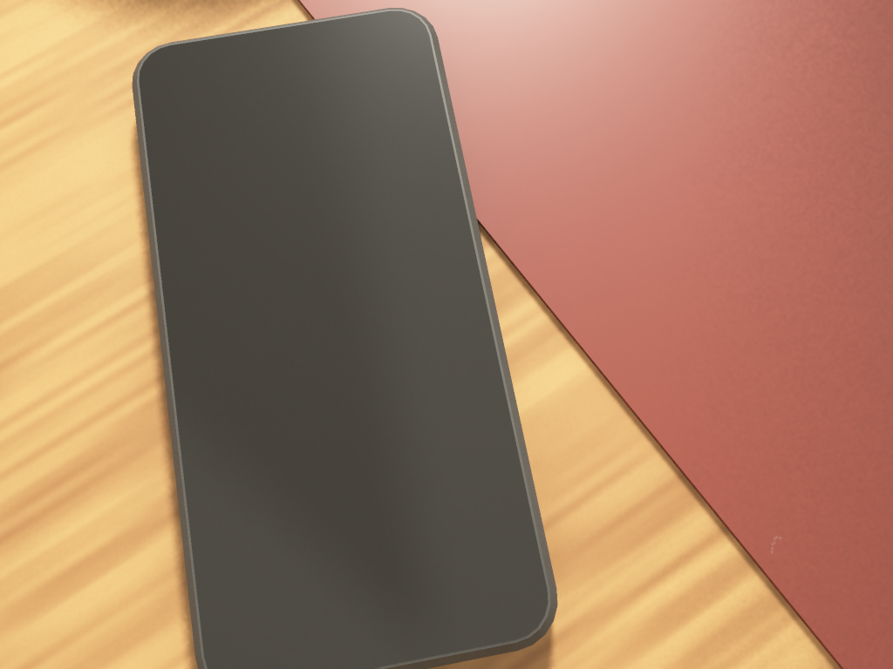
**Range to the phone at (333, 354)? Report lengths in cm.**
20.8

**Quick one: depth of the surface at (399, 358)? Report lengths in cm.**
20.8

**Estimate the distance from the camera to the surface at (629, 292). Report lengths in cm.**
22.2

